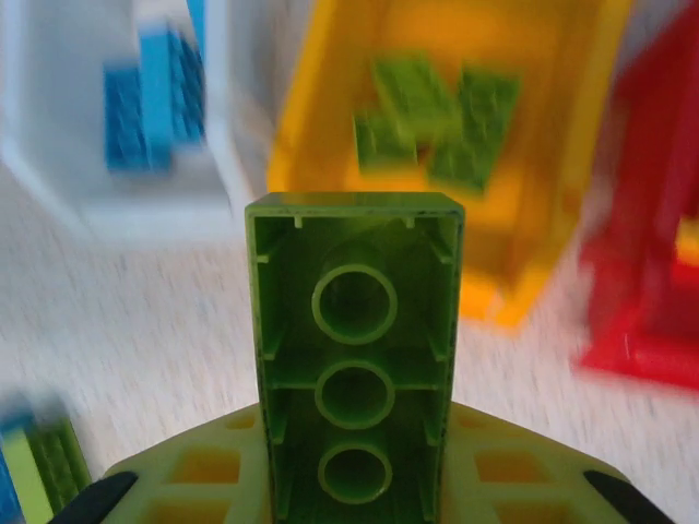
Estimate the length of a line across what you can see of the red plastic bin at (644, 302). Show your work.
Real size ≈ 14.5 cm
Opposite edges: (638, 58), (638, 377)
Apparent size = 377 - 58 = 319 px
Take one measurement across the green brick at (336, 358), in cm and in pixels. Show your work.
Real size ≈ 3.0 cm
Opposite edges: (257, 358), (453, 358)
Apparent size = 453 - 257 = 196 px
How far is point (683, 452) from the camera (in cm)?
21.1
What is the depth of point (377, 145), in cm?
22.1
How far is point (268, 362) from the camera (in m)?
0.069
